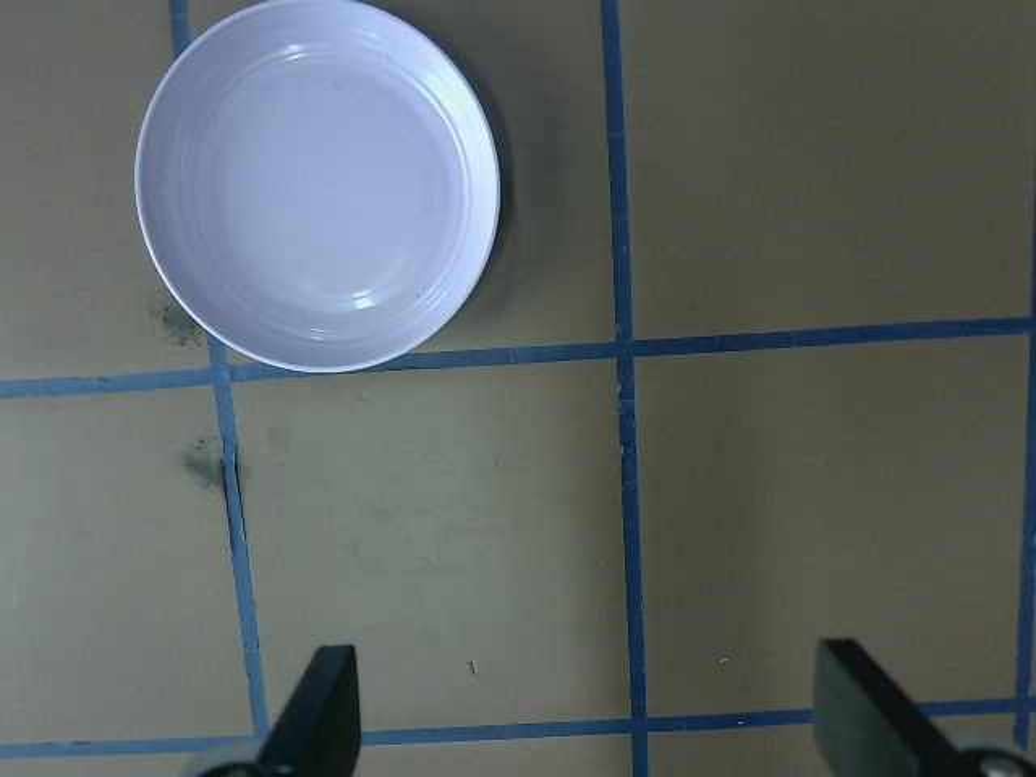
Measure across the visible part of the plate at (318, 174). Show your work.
True size ≈ 19.7 cm
Opposite edges: (136, 186), (499, 186)
Apparent size = 499 − 136 = 363 px
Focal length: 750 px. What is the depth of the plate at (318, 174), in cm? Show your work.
Depth = focal length × true size / apparent size = 750 × 19.7 / 363 = 40.7 cm
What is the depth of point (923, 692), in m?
0.464
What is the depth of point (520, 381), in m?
0.442
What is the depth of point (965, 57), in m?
0.413
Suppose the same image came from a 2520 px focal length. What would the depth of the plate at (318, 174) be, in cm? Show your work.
Depth = focal length × true size / apparent size = 2520 × 19.7 / 363 = 136.8 cm
